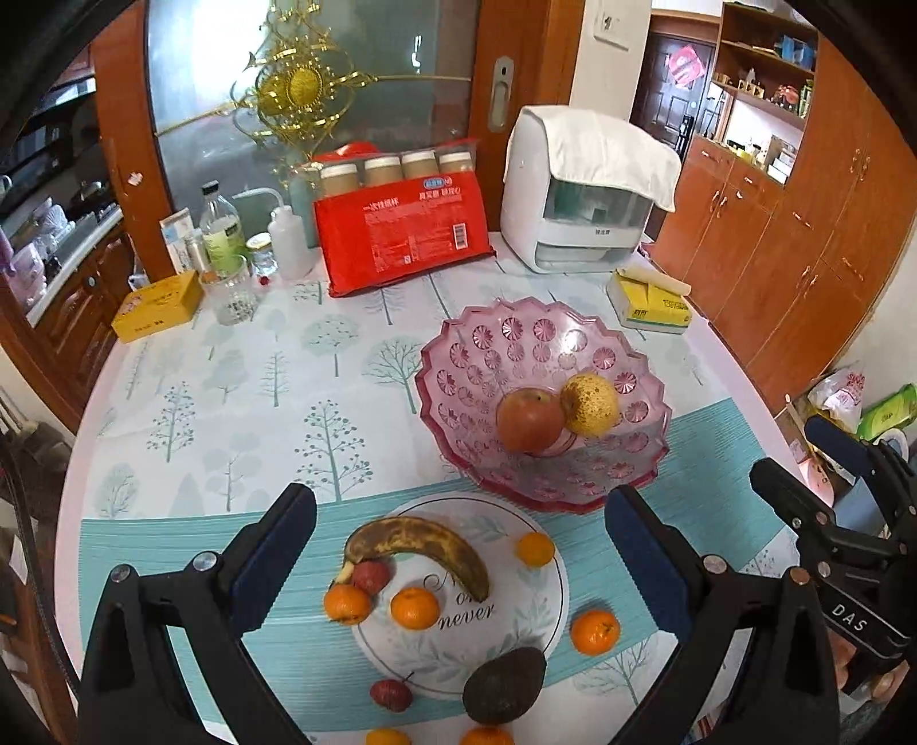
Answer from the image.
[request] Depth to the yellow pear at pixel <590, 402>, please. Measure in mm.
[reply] The camera is 347mm from the yellow pear at pixel <590, 402>.
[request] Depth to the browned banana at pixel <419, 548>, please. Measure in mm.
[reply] The camera is 284mm from the browned banana at pixel <419, 548>.
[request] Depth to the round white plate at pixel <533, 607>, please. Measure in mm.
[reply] The camera is 275mm from the round white plate at pixel <533, 607>.
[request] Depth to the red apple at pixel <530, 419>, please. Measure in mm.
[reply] The camera is 340mm from the red apple at pixel <530, 419>.
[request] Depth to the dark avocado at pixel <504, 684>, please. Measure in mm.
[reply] The camera is 194mm from the dark avocado at pixel <504, 684>.
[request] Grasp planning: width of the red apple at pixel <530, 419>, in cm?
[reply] About 7.0cm, judging by the image.
